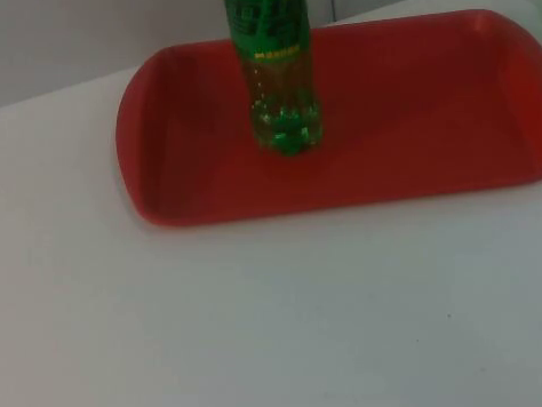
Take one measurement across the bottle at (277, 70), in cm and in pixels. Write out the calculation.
Physical span ~ 5.4 cm
Opposite edges: (244, 75), (311, 66)
Apparent span = sqrt((311 - 244)**2 + (75 - 66)**2) = 68 px
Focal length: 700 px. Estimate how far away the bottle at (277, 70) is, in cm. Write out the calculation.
Depth = focal length * physical span / apparent span = 700 * 5.4 / 68 = 55.6 cm
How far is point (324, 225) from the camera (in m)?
0.562
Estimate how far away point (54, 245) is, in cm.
56.6
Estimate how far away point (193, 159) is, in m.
0.618
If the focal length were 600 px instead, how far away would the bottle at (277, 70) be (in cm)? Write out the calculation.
Depth = focal length * physical span / apparent span = 600 * 5.4 / 68 = 47.6 cm
